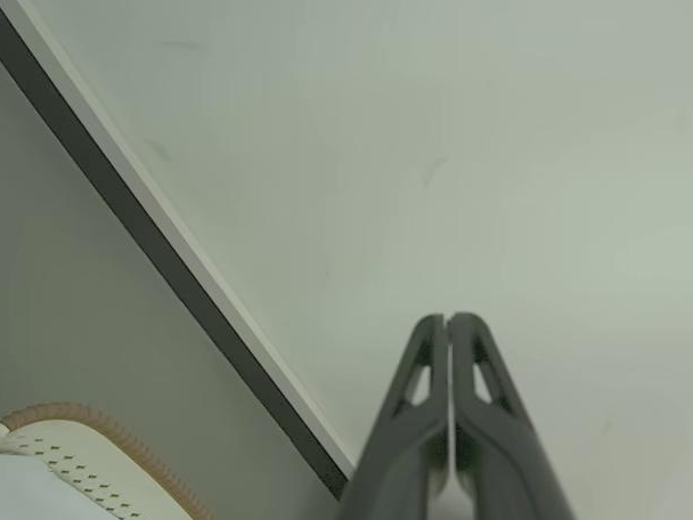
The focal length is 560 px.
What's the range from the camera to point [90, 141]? 0.650 meters.
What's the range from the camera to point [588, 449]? 0.700 meters.
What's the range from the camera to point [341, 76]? 0.546 meters.
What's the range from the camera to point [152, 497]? 0.463 meters.
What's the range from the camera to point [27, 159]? 0.623 meters.
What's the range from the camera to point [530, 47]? 0.487 meters.
